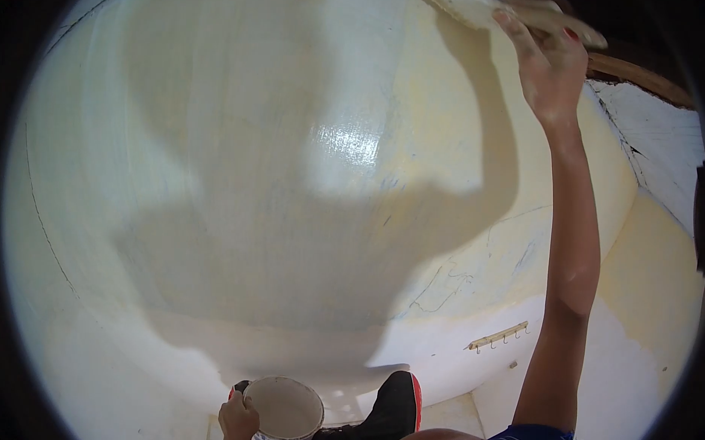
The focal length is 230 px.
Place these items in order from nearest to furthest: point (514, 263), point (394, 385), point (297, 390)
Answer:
1. point (297, 390)
2. point (514, 263)
3. point (394, 385)

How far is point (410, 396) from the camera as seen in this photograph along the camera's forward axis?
560 mm

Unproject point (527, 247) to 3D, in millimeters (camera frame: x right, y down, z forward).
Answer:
(450, 71, 469)

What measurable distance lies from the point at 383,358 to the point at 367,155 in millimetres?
678

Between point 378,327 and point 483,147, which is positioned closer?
point 483,147

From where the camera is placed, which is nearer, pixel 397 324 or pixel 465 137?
pixel 465 137

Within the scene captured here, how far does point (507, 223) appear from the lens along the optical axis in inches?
16.05

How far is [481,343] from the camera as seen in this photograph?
75.1cm

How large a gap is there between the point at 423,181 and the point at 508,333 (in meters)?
0.977

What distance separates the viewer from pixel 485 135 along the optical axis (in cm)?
30.0

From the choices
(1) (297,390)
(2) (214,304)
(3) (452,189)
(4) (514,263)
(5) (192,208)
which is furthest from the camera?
(4) (514,263)

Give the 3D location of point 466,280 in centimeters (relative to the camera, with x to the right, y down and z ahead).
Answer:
(26.5, 14.2, 48.1)

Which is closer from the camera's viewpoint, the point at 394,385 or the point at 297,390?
the point at 297,390

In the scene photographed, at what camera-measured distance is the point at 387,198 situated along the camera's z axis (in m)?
0.333

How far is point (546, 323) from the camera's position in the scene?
0.211 metres

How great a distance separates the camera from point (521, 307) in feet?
2.275

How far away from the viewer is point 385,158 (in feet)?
0.980

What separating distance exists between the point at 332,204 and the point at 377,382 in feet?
2.857

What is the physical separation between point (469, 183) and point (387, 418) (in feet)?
2.063

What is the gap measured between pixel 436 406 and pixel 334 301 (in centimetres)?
236.8

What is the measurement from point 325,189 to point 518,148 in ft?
1.111

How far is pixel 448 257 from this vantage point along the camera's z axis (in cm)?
42.4

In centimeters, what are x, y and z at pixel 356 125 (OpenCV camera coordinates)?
(0.4, -11.6, 26.9)
